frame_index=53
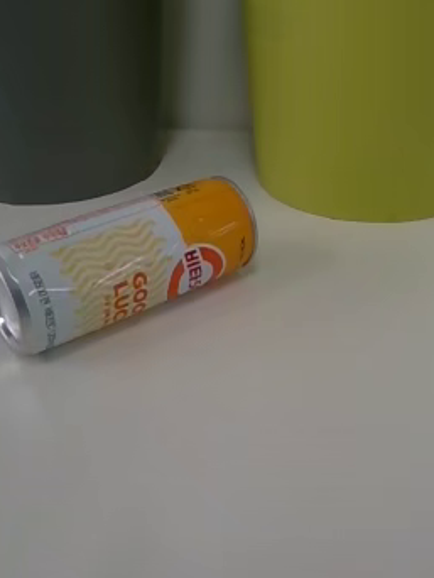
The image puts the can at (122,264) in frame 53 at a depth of 308 millimeters.
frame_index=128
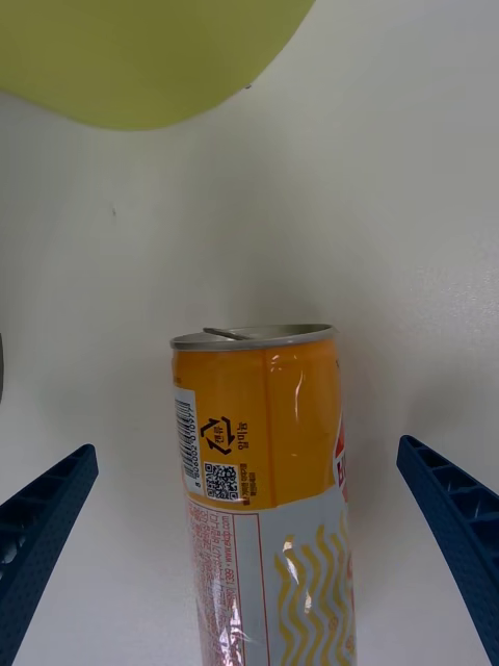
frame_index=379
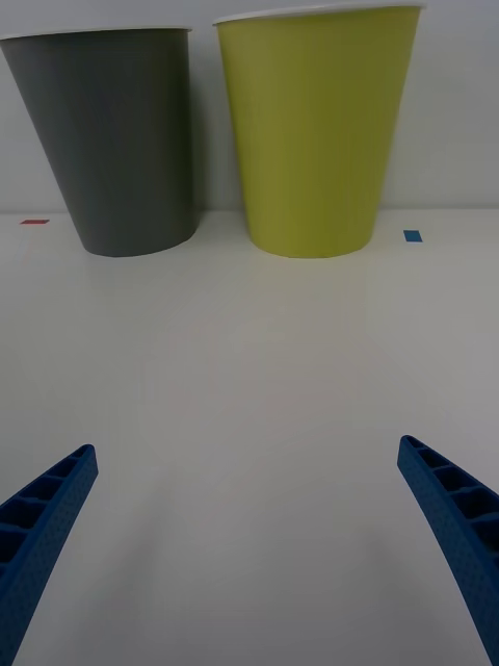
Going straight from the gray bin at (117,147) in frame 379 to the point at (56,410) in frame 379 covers 290 millimeters.
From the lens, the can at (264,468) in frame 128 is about 107 millimeters away.
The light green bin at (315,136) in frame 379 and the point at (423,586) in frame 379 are 370 millimeters apart.
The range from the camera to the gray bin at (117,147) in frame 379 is 432 millimeters.
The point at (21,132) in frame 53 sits 436 millimeters from the camera.
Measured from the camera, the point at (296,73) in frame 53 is 395 millimeters away.
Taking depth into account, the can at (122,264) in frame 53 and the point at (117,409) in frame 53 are 69 millimeters apart.
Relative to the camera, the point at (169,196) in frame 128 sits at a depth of 163 millimeters.
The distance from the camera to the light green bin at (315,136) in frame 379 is 391 millimeters.
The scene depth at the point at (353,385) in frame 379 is 294 millimeters.
